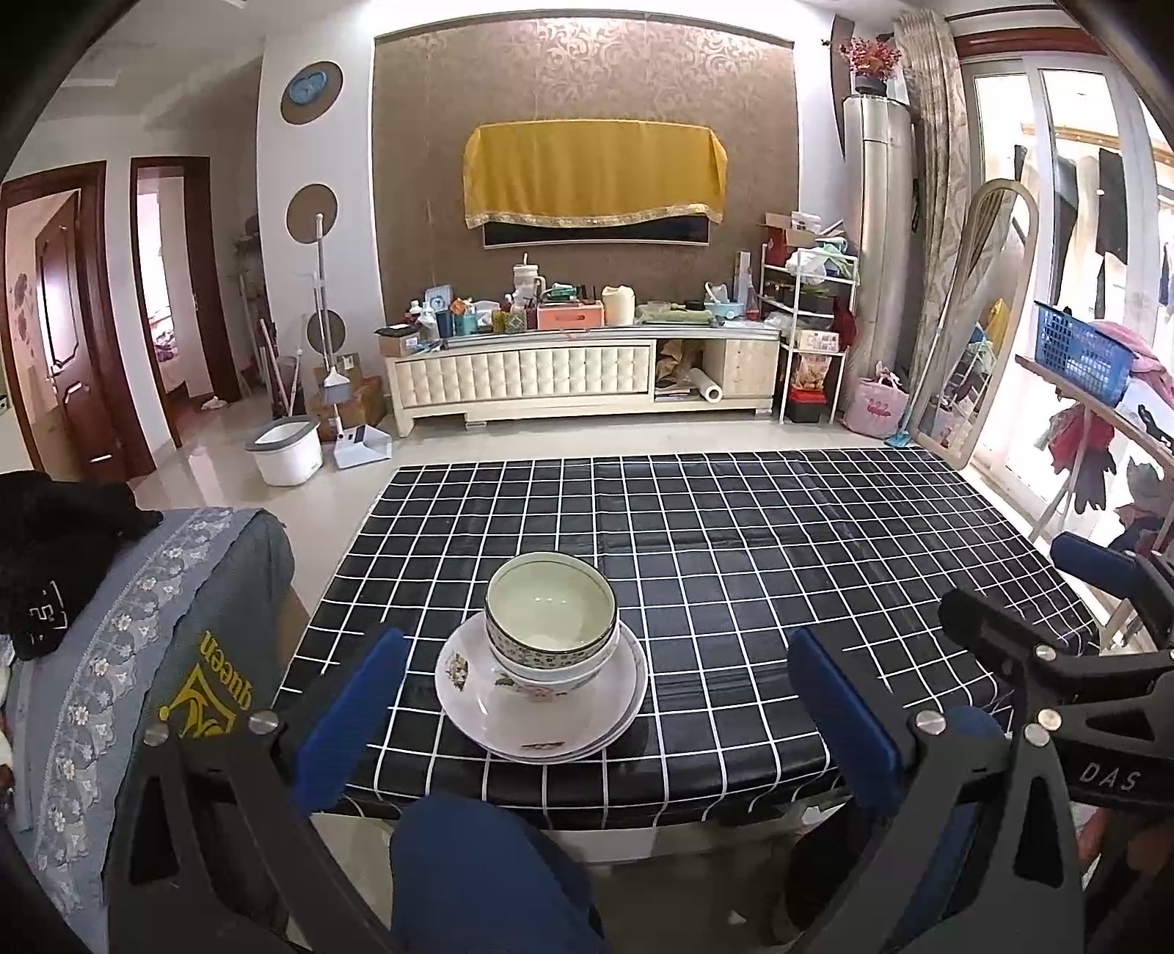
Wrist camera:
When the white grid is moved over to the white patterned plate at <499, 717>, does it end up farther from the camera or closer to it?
closer

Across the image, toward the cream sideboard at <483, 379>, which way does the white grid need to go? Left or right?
left

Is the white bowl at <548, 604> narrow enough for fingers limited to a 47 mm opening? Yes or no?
no

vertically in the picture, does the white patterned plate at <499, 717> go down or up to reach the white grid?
up

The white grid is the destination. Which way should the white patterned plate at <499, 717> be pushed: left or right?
right

